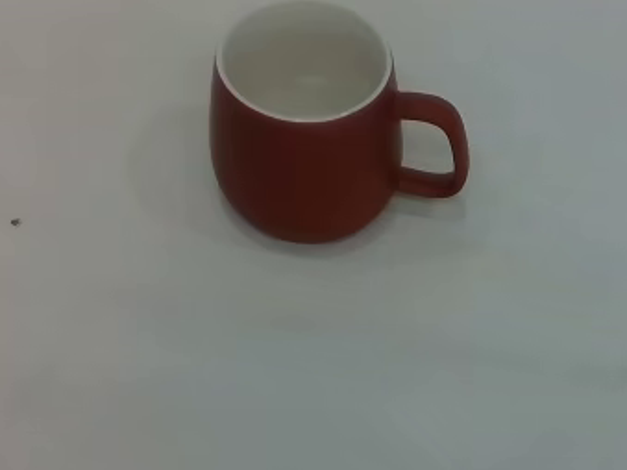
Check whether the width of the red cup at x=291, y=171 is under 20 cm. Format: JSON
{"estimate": true}
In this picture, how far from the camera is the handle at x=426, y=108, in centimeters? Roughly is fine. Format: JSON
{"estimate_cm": 55}
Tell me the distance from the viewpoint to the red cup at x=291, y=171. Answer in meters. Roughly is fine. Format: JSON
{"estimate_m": 0.52}
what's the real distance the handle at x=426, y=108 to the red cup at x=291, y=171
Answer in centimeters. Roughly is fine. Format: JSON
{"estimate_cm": 8}
